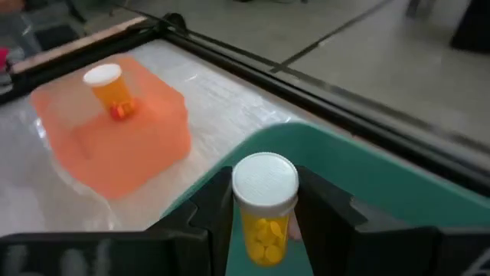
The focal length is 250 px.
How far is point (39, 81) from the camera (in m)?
0.448
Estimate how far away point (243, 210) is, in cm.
9.5
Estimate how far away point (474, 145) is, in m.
1.243
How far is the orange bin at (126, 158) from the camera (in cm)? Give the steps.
Physical size ~ 14.0 cm
Edges: (54, 152), (183, 98)
Size in pixels = sqrt((183 - 54)**2 + (152 - 98)**2) = 140 px
Depth = focal length * physical size / size in pixels = 250 * 14.0 / 140 = 25.0 cm
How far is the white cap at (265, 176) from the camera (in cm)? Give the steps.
Physical size ~ 2.5 cm
Edges: (265, 152), (265, 217)
Size in pixels = 217 - 152 = 65 px
Depth = focal length * physical size / size in pixels = 250 * 2.5 / 65 = 9.6 cm
